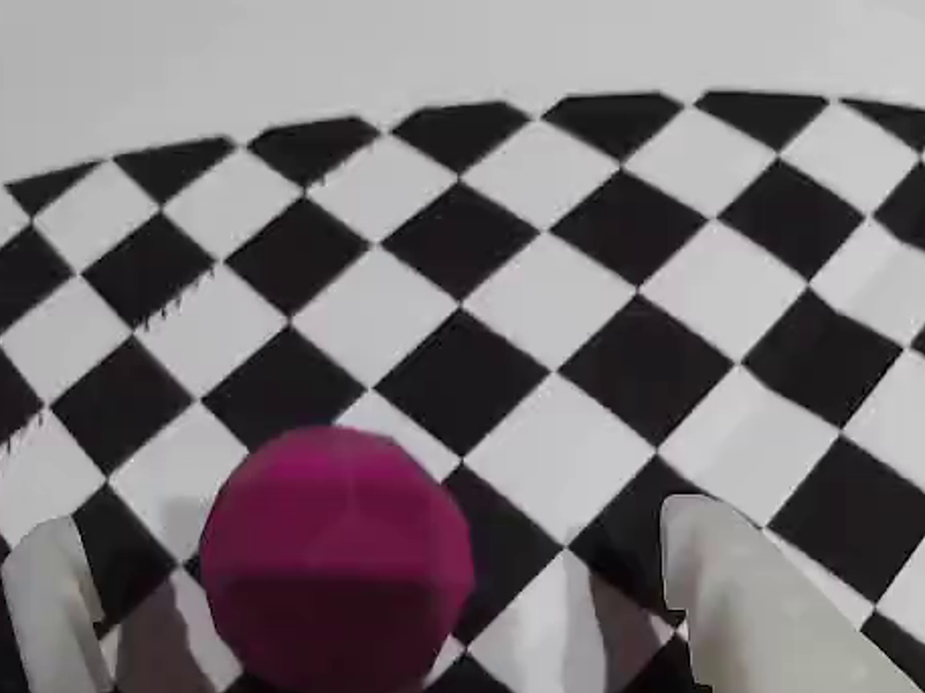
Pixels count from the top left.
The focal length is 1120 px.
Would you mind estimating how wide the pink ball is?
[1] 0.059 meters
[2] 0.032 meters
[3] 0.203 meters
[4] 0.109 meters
2

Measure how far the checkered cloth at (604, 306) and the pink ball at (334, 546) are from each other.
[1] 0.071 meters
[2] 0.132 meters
1

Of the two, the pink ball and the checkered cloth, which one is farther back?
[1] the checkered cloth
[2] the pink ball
1

